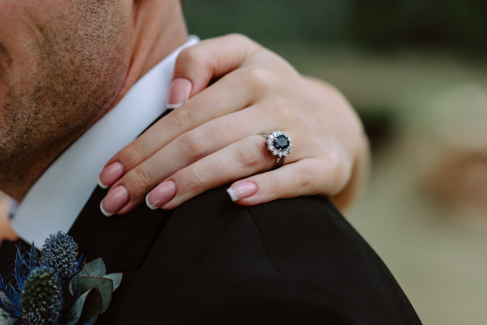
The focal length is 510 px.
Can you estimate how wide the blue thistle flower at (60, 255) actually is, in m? 0.017
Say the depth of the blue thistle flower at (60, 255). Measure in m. 0.214
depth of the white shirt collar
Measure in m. 0.265
